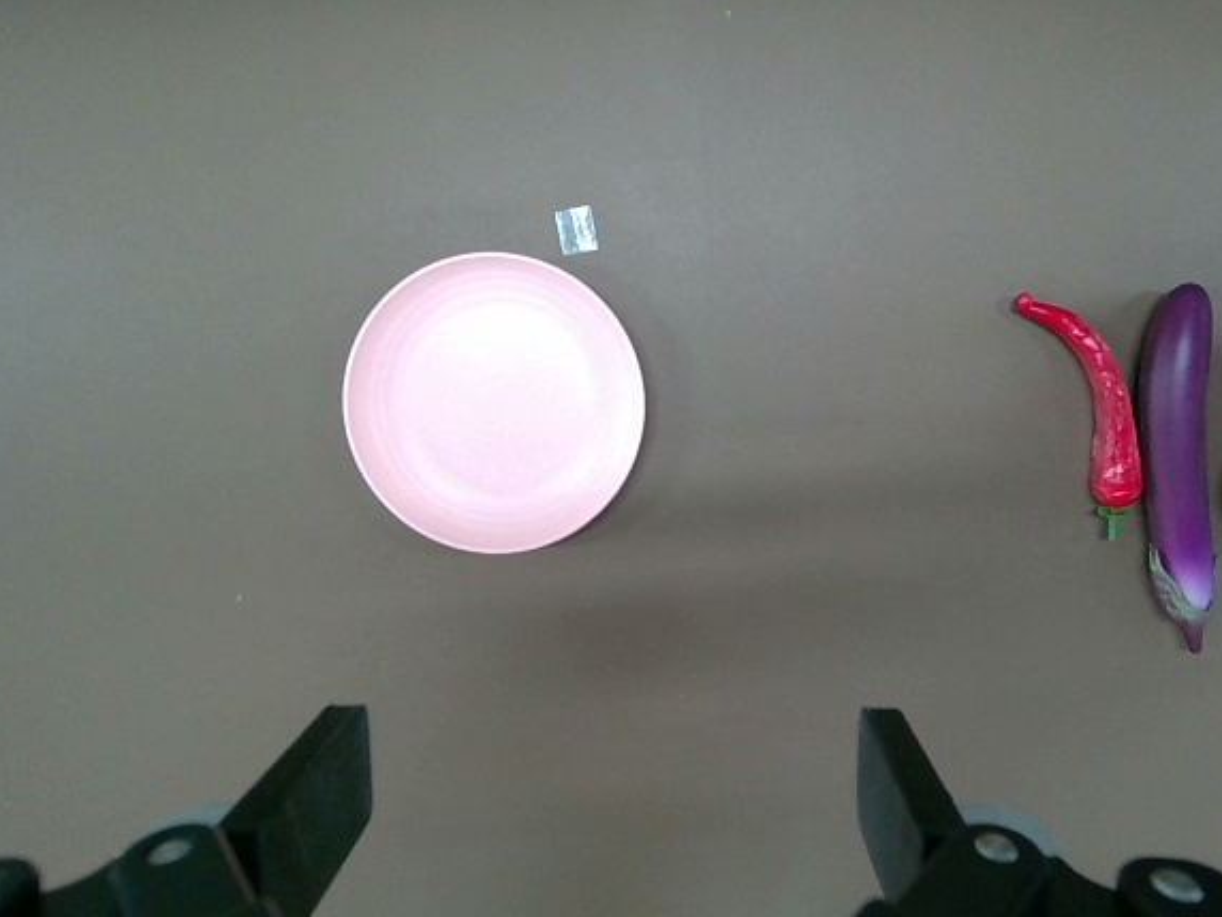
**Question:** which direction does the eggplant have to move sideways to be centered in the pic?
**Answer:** Left

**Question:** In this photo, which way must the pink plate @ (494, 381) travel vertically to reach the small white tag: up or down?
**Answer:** Up

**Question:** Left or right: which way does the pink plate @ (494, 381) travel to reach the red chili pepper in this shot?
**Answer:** Right

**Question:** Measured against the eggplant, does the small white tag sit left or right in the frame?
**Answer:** Left

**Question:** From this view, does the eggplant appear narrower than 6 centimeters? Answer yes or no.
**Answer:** Yes

